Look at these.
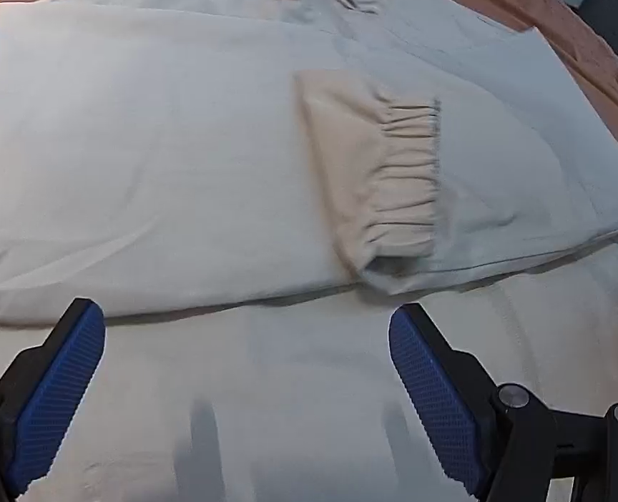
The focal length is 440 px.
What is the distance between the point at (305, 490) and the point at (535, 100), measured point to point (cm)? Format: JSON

{"estimate_cm": 43.4}

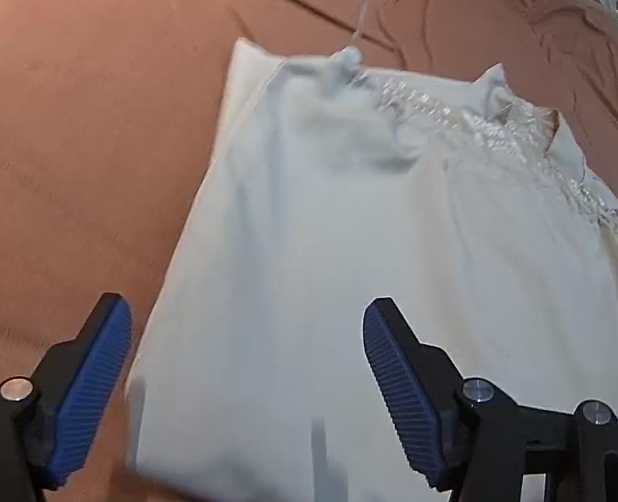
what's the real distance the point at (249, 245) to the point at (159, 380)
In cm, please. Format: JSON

{"estimate_cm": 8.2}

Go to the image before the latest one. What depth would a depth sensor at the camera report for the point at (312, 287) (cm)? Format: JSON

{"estimate_cm": 23.8}

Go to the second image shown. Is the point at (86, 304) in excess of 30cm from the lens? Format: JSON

{"estimate": false}

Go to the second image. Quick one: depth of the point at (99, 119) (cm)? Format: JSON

{"estimate_cm": 22.9}

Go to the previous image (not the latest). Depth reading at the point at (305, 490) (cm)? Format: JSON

{"estimate_cm": 18.4}

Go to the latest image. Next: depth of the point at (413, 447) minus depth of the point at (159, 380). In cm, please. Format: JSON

{"estimate_cm": -8.0}

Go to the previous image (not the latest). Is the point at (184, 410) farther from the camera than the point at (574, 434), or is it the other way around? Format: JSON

{"estimate": "point at (184, 410)"}

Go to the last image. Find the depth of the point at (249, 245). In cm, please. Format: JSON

{"estimate_cm": 21.6}

